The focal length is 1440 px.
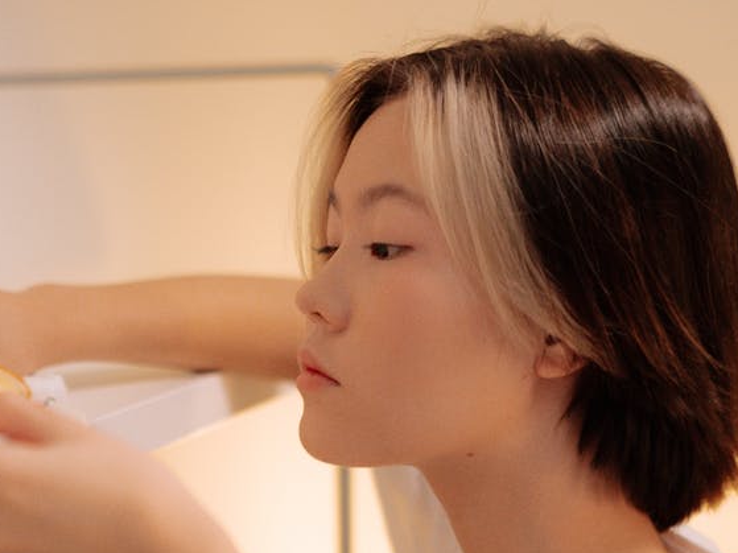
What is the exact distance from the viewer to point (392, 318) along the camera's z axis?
2.45 feet

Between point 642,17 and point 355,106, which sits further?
point 642,17

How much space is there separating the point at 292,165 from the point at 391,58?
60 cm

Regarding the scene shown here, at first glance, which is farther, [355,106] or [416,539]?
[416,539]

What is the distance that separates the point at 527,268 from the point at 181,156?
775 millimetres

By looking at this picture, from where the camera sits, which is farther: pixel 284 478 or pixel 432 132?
pixel 284 478

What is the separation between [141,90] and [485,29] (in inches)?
24.9

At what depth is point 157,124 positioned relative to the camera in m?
1.45

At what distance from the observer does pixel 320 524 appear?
151 centimetres

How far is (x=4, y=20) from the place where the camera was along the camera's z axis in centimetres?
137

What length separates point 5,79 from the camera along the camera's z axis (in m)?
1.14

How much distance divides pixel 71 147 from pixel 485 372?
0.76 meters

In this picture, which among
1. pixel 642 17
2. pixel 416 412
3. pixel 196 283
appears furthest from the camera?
pixel 642 17

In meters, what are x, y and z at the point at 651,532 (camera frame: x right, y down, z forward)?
(0.16, 0.15, 0.85)

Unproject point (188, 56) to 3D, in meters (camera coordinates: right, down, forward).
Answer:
(-0.18, -0.22, 1.44)

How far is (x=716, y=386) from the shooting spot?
0.83m

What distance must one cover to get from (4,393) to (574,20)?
3.04 ft

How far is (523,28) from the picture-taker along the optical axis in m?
0.92

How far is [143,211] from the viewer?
4.79 ft

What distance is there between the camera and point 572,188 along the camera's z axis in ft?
2.46

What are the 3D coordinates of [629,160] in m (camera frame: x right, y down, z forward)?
(0.13, -0.06, 0.77)

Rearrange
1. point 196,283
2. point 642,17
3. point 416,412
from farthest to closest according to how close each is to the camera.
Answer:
point 642,17 > point 196,283 > point 416,412

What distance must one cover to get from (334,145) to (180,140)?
1.99ft
